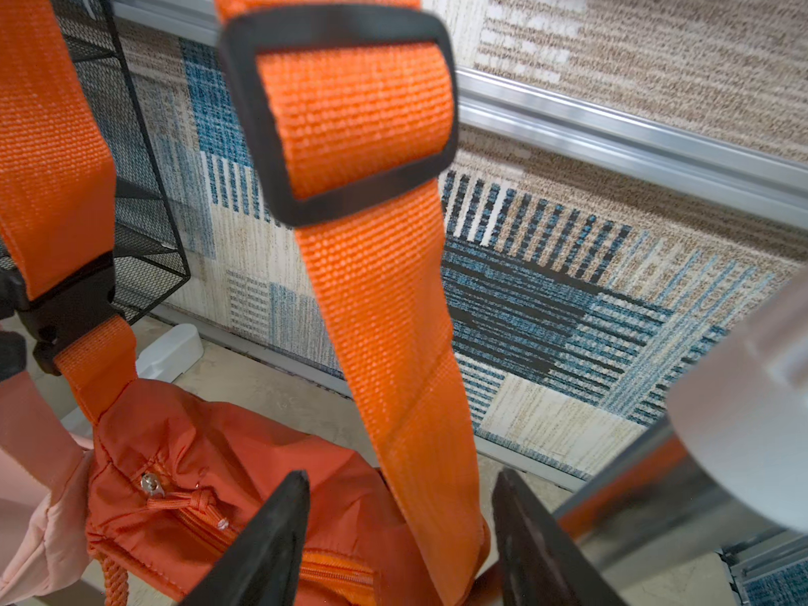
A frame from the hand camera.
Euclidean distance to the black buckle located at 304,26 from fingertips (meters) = 0.10
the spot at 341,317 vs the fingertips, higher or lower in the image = higher
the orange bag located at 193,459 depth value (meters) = 0.24
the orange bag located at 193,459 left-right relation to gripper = left
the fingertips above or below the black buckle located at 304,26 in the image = below
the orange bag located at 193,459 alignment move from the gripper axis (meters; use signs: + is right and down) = [-0.15, 0.11]
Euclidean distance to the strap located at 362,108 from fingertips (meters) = 0.09
